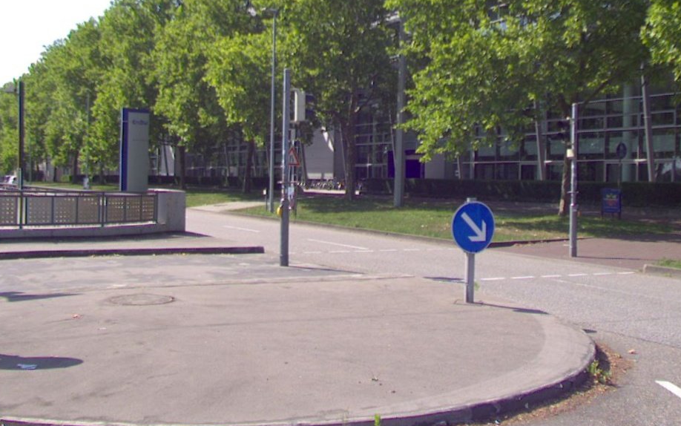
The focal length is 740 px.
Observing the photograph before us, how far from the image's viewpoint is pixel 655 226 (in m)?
26.0

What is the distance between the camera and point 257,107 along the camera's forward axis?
34325 millimetres

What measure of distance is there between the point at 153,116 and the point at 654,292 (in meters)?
48.6

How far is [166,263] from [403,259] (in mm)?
5320

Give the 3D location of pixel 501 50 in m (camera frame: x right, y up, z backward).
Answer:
(4.83, 4.75, -21.99)

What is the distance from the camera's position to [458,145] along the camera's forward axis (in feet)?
83.4

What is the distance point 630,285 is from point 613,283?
28 cm

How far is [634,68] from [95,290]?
19.0 metres

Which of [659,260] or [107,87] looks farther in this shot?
[107,87]

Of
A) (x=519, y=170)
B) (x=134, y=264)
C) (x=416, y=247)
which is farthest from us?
(x=519, y=170)

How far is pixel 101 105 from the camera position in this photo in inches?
2207

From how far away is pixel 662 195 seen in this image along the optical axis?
3128cm

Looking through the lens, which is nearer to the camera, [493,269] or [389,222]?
[493,269]

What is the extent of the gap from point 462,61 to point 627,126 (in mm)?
31452

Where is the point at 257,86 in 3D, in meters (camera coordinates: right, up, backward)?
(-3.93, 5.78, -34.57)

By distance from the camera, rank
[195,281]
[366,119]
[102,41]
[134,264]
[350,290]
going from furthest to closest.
[102,41] > [366,119] > [134,264] > [195,281] > [350,290]

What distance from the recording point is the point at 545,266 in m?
15.5

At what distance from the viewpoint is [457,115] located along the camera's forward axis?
83.2 ft

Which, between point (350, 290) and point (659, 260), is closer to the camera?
point (350, 290)

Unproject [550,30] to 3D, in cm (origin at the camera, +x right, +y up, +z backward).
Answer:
(621, 526, -2174)

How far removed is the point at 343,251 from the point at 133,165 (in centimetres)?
3776

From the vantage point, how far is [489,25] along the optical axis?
75.5ft

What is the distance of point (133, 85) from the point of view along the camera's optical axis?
184 feet
